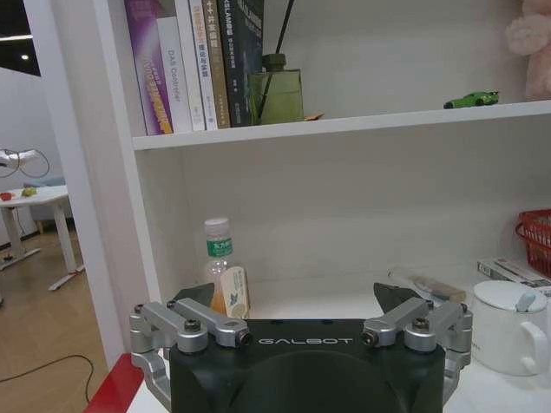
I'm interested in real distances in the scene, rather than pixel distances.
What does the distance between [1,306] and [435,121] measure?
3176mm

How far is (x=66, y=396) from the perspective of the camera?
1545 millimetres

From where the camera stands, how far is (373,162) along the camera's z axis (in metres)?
0.731

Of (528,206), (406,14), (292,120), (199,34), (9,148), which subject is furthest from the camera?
(9,148)

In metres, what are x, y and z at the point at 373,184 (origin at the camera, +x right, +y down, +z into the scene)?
(0.213, -0.048, 0.742)

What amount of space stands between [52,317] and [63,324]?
191 millimetres

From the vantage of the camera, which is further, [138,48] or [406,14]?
[406,14]

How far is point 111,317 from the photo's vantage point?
0.812 m

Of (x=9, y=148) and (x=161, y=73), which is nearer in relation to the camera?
(x=161, y=73)

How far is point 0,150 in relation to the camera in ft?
8.128

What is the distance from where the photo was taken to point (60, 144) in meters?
0.724

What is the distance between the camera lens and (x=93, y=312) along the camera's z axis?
228.2 cm

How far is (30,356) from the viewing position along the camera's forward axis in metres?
1.880

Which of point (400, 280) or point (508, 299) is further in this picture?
point (400, 280)

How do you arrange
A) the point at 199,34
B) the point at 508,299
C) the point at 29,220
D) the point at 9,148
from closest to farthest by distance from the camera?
the point at 508,299
the point at 199,34
the point at 9,148
the point at 29,220

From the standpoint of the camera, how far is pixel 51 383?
1640 millimetres

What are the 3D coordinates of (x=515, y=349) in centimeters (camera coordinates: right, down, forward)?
(30.5, 18.1, 42.5)

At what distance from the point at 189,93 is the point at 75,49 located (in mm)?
351

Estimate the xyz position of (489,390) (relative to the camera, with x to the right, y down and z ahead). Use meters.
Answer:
(0.266, 0.229, 0.416)

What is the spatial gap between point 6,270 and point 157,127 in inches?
146.98

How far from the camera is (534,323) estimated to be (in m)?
0.417

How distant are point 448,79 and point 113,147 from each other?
0.715 m

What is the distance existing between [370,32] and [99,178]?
25.39 inches
